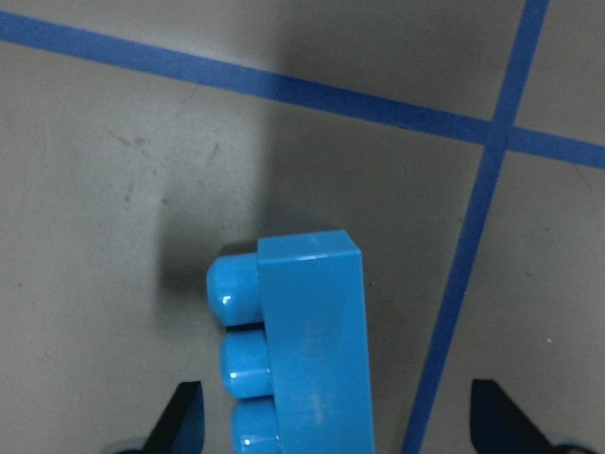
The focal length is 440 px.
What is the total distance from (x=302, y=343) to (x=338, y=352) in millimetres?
14

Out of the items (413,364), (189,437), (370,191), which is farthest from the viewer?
(413,364)

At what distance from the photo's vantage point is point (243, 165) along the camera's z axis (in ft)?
0.57

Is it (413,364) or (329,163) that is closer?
(329,163)

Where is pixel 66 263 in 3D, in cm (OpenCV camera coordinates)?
(-9.6, 1.4, 17.7)

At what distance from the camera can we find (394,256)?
7.50 inches

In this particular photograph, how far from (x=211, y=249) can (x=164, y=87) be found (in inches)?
2.58

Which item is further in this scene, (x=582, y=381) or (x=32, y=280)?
(x=582, y=381)

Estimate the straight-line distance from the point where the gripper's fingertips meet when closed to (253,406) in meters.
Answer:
0.04

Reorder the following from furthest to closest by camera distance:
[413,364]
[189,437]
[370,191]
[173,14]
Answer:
1. [413,364]
2. [370,191]
3. [173,14]
4. [189,437]

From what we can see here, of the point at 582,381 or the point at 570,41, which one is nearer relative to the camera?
the point at 570,41

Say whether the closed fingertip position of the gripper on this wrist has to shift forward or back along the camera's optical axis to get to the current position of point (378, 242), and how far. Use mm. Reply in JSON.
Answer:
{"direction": "forward", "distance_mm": 28}

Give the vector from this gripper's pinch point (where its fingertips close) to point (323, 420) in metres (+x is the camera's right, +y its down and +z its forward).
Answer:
(-0.005, 0.017, 0.010)

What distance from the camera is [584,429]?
0.22 meters

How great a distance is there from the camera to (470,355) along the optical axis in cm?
20.6

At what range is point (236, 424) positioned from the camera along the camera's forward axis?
178 millimetres

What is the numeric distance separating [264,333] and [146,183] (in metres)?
0.07

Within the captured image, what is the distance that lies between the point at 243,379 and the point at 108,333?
0.210 ft

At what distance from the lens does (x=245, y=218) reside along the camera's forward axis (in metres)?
0.18

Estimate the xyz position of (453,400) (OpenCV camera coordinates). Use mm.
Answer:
(72, 83, 211)

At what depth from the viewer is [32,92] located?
0.16 m

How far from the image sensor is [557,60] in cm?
17.7

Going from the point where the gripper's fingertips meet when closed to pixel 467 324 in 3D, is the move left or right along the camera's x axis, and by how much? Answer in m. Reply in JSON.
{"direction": "right", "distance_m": 0.062}

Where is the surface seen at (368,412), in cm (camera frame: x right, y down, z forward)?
(2.5, 7.2, 17.1)

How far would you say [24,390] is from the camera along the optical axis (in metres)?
0.19

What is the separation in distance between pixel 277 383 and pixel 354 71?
0.12m
